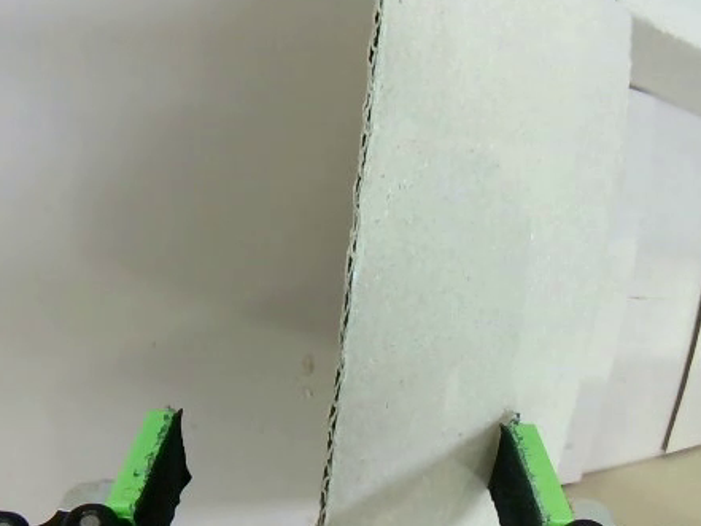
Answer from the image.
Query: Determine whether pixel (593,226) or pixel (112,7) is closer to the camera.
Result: pixel (593,226)
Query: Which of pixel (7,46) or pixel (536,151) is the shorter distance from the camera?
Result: pixel (536,151)
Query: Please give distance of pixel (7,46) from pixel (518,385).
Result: 22.6cm
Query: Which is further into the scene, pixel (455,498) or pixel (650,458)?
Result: pixel (650,458)
